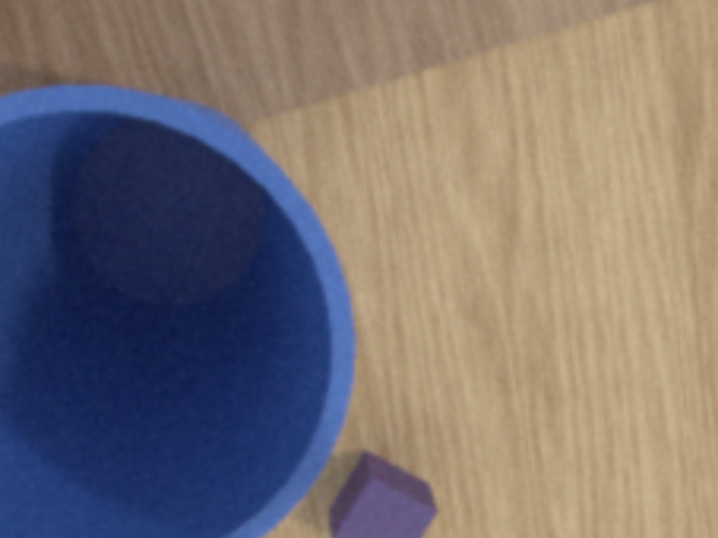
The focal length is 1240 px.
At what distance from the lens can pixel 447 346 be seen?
0.283 meters

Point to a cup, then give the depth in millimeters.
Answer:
(93, 337), 239 millimeters

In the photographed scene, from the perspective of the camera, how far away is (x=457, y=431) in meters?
0.287

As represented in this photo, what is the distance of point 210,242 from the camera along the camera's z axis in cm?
26.8

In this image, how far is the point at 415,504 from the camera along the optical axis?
0.272 meters

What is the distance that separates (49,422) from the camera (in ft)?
0.656

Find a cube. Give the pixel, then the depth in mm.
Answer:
(381,511), 271 mm

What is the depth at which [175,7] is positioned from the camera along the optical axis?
26.1cm
